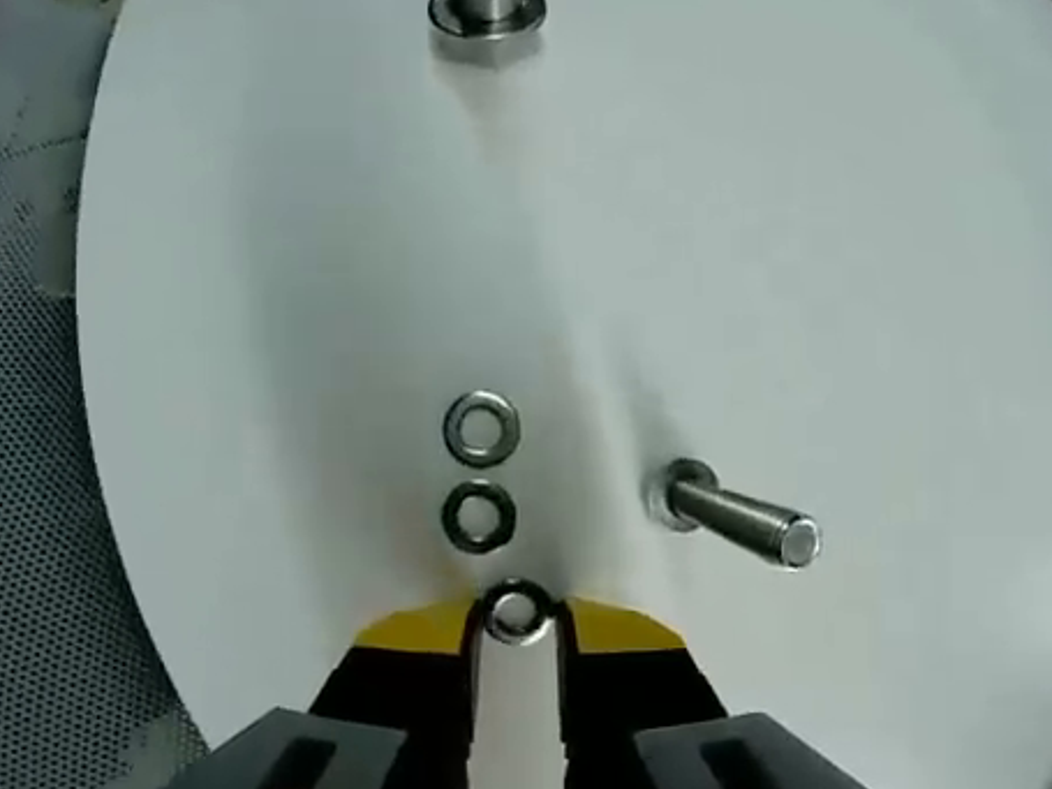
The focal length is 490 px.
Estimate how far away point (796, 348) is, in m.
0.128
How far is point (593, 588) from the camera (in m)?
0.125
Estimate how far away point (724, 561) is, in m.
0.125
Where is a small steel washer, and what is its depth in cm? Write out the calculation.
Location: (477, 401)
Opposite edges: (482, 389), (482, 466)
Span in the image = 466 - 389 = 77 px
Real span: about 2.0 cm
Depth = focal length * real span / span in the image = 490 * 2.0 / 77 = 12.7 cm
